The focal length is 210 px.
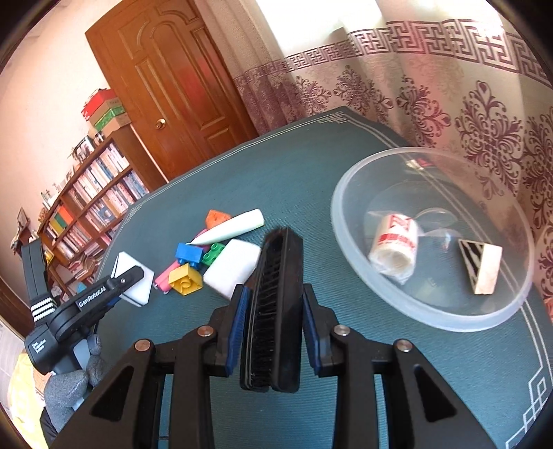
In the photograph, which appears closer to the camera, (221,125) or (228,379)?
(228,379)

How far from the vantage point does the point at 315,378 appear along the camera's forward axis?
0.137 meters

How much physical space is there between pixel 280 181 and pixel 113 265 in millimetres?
430

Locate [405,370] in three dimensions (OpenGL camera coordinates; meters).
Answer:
(0.045, -0.046, -0.052)

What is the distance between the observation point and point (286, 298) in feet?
0.340

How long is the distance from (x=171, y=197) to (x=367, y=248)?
0.488 m

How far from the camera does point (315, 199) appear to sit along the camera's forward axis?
27.2 cm

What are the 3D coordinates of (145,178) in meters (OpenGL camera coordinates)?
(-0.834, 0.379, -1.174)

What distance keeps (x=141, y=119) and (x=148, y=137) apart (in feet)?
0.467

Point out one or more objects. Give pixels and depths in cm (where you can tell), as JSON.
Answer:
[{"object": "striped block", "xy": [482, 265]}, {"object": "black brush", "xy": [272, 328], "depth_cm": 10.0}, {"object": "clear plastic bowl", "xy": [432, 314]}]

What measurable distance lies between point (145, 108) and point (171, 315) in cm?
141.4

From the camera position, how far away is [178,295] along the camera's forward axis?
0.254 meters

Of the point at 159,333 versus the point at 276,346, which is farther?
the point at 159,333

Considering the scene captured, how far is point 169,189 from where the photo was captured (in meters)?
0.554

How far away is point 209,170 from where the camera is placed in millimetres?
515

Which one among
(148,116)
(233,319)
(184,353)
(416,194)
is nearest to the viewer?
(184,353)

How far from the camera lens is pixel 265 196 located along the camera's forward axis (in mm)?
323

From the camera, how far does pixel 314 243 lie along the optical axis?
22.6cm
